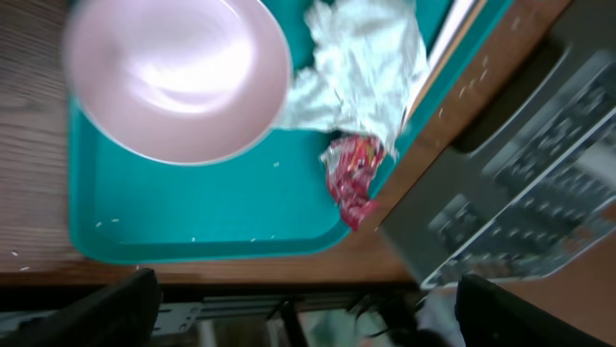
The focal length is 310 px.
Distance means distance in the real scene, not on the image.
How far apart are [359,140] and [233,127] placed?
0.384ft

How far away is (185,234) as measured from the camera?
1.067 ft

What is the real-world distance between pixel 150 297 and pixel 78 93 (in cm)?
12.8

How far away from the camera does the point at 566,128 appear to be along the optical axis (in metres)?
0.313

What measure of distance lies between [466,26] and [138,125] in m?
0.281

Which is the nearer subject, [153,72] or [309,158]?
[153,72]

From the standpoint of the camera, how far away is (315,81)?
245 millimetres

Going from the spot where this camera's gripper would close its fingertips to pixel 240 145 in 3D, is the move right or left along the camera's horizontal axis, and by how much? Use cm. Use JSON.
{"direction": "left", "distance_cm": 4.8}

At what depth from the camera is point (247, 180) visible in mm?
308

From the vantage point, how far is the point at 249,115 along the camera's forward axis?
228 millimetres

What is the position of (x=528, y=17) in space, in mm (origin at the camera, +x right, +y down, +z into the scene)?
(220, -156, 310)

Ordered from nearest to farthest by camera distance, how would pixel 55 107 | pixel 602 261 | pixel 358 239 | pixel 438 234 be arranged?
pixel 55 107 → pixel 438 234 → pixel 358 239 → pixel 602 261

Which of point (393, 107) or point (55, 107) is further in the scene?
point (393, 107)

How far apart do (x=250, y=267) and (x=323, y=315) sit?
232 mm

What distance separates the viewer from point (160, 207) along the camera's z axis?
291 millimetres

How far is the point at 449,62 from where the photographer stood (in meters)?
0.296

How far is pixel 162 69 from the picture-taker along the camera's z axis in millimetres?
211

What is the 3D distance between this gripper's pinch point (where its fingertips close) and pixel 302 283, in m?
0.434

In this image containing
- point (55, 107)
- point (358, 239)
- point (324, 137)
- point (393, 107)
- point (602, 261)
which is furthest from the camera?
point (602, 261)

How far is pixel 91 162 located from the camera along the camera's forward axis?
236 mm

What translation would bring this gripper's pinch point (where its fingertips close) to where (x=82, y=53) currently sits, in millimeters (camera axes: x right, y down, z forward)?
(-113, -94, 60)

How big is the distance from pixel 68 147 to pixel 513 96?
0.435m

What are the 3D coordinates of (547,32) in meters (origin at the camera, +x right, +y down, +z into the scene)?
(0.255, -0.152, 0.332)

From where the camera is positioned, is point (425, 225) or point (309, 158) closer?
point (309, 158)

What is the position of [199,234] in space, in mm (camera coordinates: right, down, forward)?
(-117, 65, 333)

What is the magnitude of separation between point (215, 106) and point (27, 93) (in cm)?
11.4

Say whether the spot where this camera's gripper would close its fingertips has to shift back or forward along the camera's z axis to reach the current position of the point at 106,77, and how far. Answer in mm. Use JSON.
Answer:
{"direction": "forward", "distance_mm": 84}
